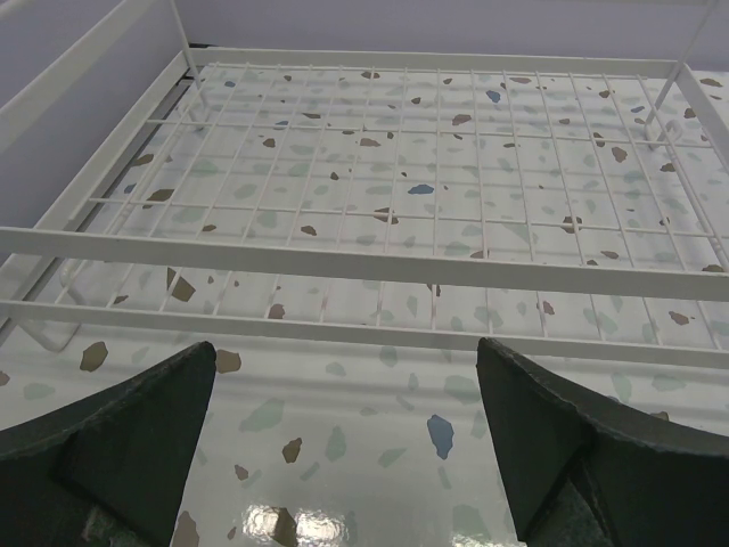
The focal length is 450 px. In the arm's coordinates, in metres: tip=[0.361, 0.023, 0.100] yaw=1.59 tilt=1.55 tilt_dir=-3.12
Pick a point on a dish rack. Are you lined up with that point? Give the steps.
Dish rack: pixel (494, 185)
Where the gripper would land, going straight down: (360, 446)
Gap right in the picture ≈ 0.101 m
Gap up in the picture ≈ 0.193 m
Picture right, in the arm's axes = (cos(yaw), sin(yaw)) = (cos(1.59), sin(1.59)) = (-0.019, 1.000)
Picture up, in the arm's axes = (-sin(yaw), cos(yaw)) = (-1.000, -0.019)
Move = gap right × picture right + gap up × picture up = 0.101 × (-0.019, 1.000) + 0.193 × (-1.000, -0.019) = (-0.195, 0.097) m
Target = tip + move = (0.361, 0.023) + (-0.195, 0.097) = (0.166, 0.120) m
Distance to move = √((-0.195)² + 0.097²) = 0.218 m
Lined up (within 0.02 m)? 0.218 ≥ 0.02, so no
